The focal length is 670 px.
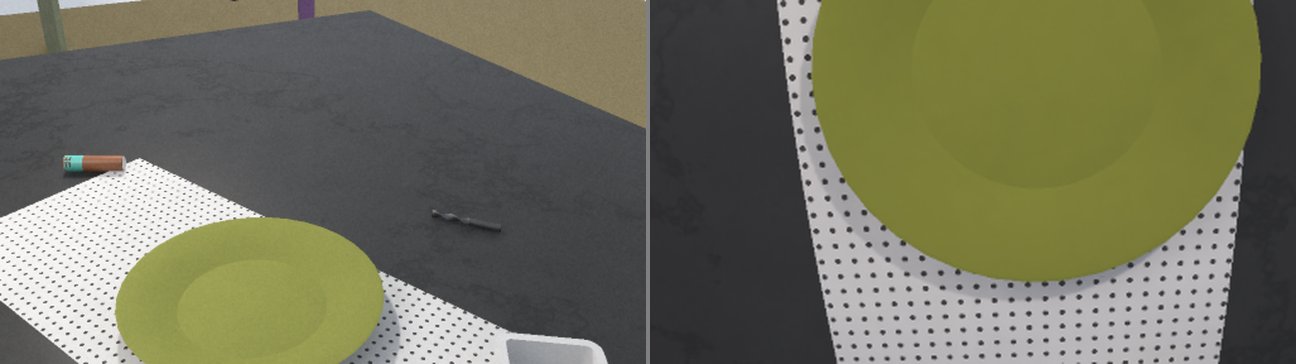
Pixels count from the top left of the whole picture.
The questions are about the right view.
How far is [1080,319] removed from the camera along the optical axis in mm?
374

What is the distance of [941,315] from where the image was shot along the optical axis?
14.85 inches

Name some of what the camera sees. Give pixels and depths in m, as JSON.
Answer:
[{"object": "plate", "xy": [1035, 65], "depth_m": 0.320}]

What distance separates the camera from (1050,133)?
0.33 meters

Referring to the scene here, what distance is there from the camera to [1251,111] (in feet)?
1.00

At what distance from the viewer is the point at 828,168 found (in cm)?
34.8

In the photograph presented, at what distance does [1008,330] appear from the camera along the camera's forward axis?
1.244ft

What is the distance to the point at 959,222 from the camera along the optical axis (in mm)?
341
